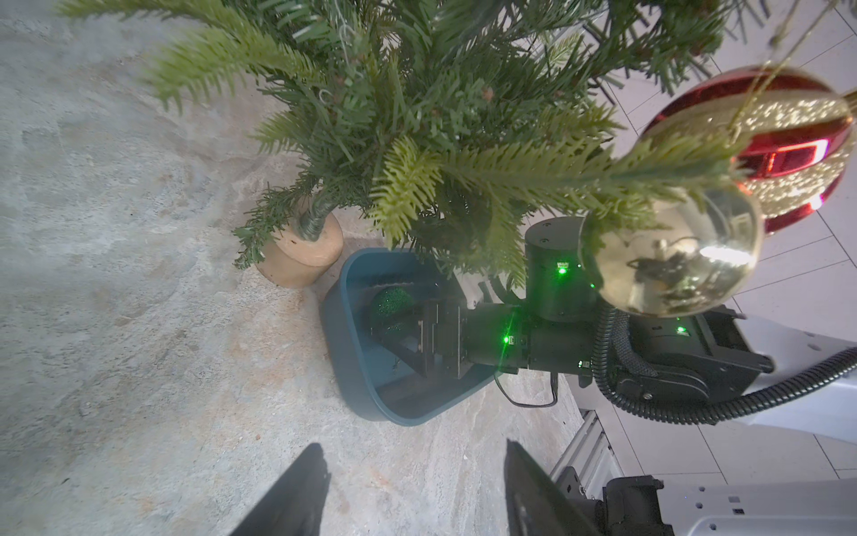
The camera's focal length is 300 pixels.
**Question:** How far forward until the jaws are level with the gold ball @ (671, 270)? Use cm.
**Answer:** About 3.2 centimetres along the axis.

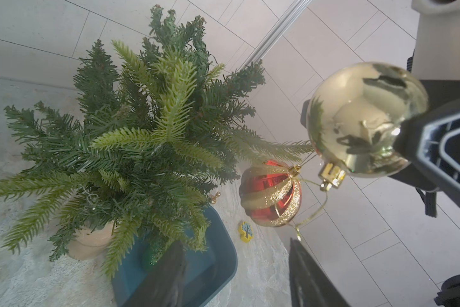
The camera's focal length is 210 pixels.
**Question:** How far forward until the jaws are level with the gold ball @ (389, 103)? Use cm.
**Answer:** About 3.2 centimetres along the axis.

